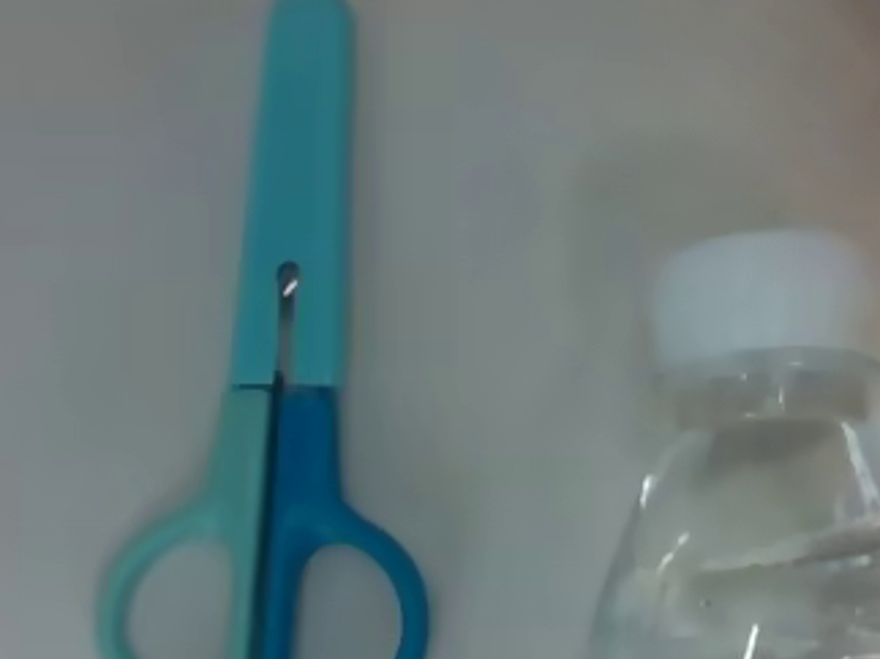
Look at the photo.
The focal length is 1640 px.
1. Does the white cap at [731, 295] come in narrower than 4 centimetres? Format: JSON
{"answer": true}
2. Horizontal position check: is the scissors at [271, 505] right or left of the white cap at [731, 295] in the image? Format: JSON
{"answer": "left"}
3. Vertically in the image, from the white cap at [731, 295] to the scissors at [271, 505]: up or down? Format: JSON
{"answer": "down"}
